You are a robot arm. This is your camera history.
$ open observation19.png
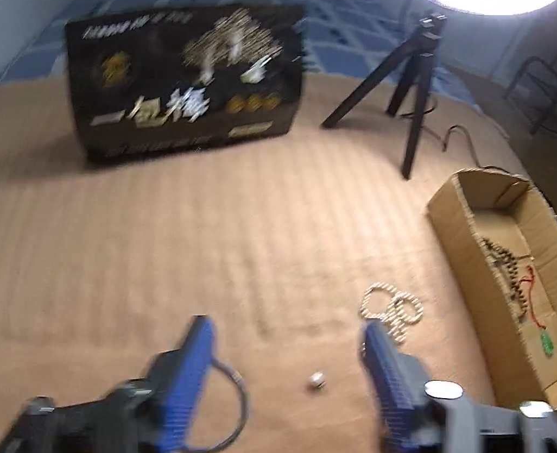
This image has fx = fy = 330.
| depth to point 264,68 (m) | 0.313 |
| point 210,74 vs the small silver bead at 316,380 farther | point 210,74 |
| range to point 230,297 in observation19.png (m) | 0.258 |
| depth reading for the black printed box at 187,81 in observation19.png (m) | 0.288 |
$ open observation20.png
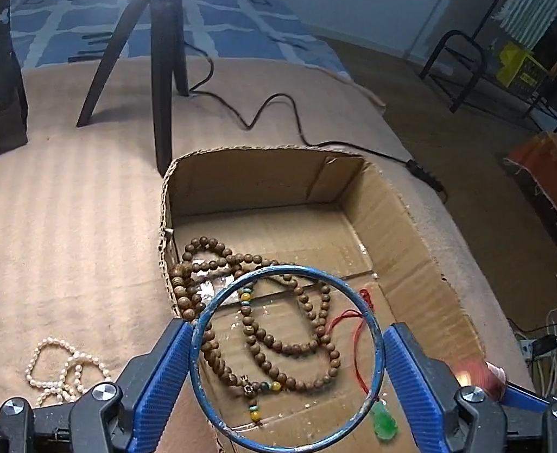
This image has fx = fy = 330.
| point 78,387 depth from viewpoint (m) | 0.161 |
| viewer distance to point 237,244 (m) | 0.253 |
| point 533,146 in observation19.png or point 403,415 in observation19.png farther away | point 533,146 in observation19.png |
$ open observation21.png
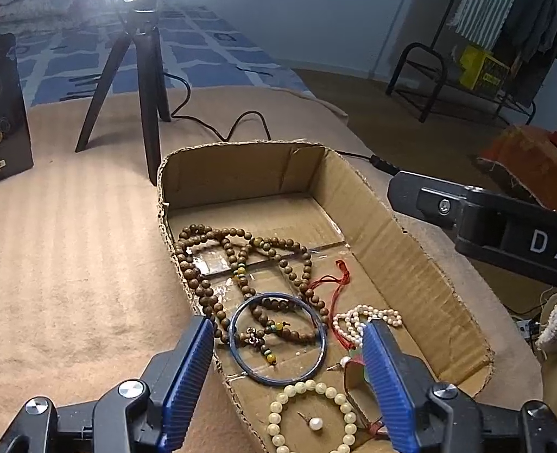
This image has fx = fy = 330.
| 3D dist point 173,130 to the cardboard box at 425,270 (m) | 0.341 |
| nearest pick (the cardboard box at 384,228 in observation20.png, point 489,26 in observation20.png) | cardboard box at 384,228 in observation20.png |
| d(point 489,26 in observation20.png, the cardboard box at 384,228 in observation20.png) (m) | 2.182 |
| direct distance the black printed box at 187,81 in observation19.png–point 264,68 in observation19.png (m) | 0.079 |
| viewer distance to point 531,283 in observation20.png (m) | 0.890 |
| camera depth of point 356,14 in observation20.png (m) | 1.530 |
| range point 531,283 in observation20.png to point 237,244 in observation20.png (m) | 1.113 |
